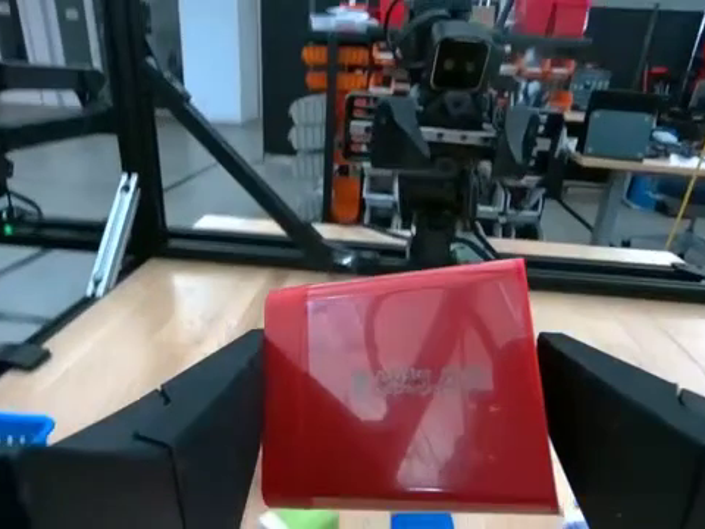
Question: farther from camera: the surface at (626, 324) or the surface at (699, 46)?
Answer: the surface at (699, 46)

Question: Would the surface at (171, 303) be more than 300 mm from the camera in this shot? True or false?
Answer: true

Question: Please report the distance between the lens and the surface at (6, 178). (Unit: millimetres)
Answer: about 610 mm

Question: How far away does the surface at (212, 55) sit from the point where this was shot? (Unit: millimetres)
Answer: about 4644 mm

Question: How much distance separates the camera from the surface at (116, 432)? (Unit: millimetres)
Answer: about 61 mm

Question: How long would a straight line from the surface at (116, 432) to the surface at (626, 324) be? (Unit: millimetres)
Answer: about 558 mm

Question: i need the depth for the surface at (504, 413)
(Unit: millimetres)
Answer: about 83 mm

